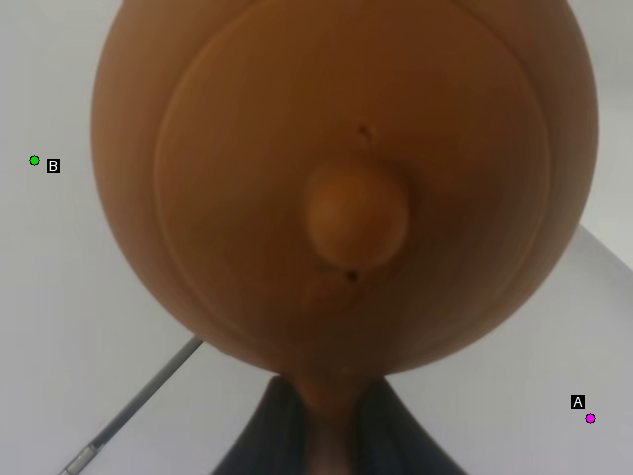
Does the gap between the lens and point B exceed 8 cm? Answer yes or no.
Yes.
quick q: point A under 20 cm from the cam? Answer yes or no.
No.
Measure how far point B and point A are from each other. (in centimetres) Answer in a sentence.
The Euclidean distance from point B to point A measures 27.2 cm.
